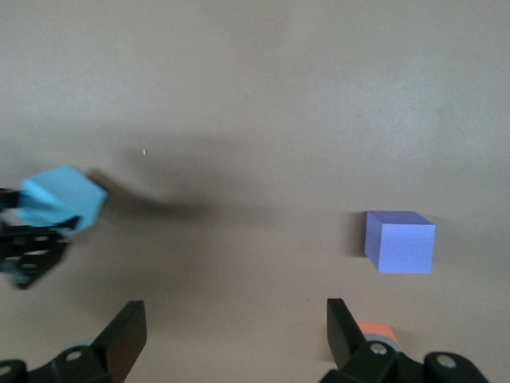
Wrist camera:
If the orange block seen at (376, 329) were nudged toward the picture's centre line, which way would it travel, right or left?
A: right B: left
B: left

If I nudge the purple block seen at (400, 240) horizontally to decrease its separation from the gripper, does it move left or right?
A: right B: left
B: left

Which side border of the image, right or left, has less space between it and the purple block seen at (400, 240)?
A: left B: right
B: right

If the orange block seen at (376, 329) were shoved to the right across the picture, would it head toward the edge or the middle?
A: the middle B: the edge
B: the edge

